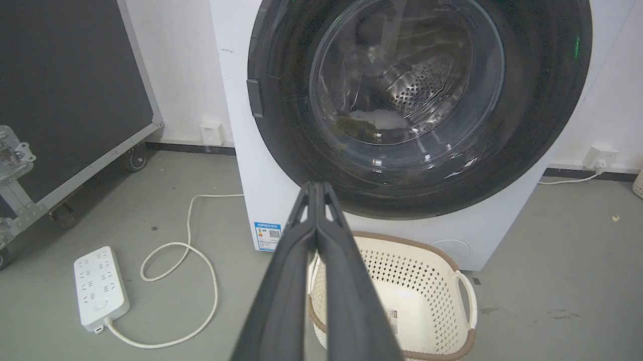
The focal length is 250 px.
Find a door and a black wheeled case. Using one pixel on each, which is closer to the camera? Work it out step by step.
Door: pixel (281, 125), depth ~ 43.5 cm
Black wheeled case: pixel (65, 90), depth ~ 68.9 cm
Depths: 43.5 < 68.9
Closer to the camera: door
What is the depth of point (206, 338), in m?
0.535
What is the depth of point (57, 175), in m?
0.691
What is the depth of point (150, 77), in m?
1.023
